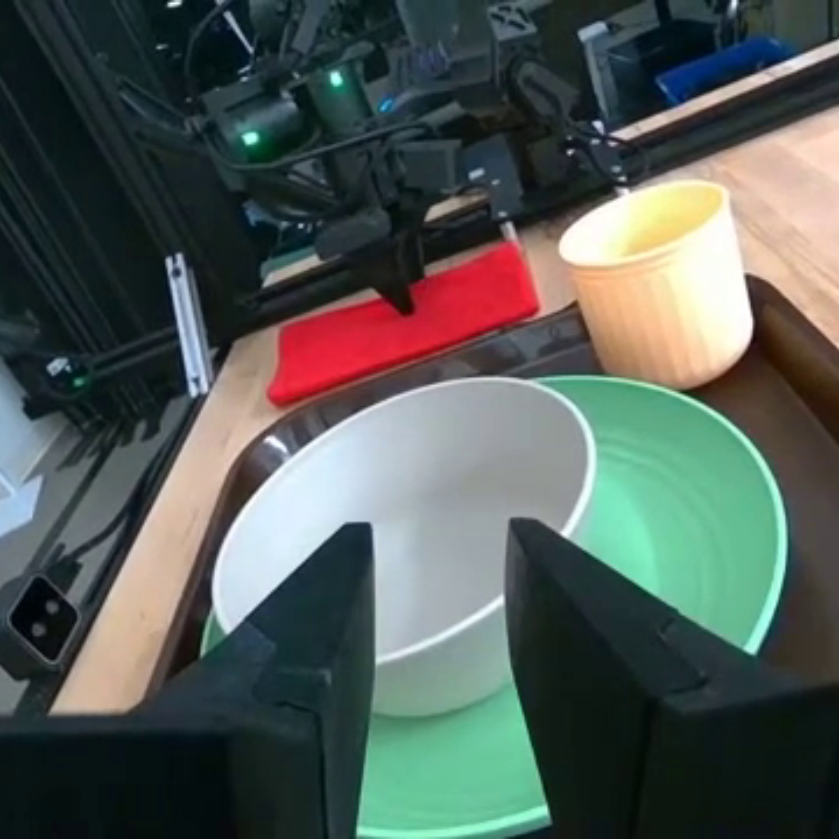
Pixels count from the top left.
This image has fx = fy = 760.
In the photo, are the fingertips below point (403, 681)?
No

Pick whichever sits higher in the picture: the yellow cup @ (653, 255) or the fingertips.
The yellow cup @ (653, 255)

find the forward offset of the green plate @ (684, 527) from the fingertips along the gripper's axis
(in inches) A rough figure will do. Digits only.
7

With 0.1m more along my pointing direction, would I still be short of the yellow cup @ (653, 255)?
Yes

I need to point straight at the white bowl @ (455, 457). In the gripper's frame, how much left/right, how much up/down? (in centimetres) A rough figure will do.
right: 4, down: 10

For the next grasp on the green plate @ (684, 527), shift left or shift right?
right

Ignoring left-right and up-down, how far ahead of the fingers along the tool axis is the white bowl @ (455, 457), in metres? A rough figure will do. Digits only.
0.26

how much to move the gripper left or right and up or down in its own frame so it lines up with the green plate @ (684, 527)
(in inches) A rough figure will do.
right: 5, down: 4

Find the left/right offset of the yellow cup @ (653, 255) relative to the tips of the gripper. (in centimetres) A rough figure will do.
right: 13

